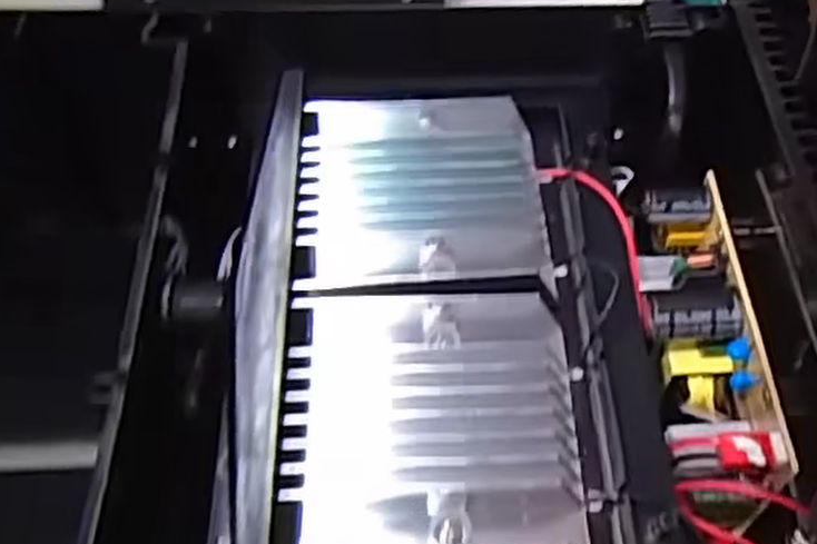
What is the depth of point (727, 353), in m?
0.257
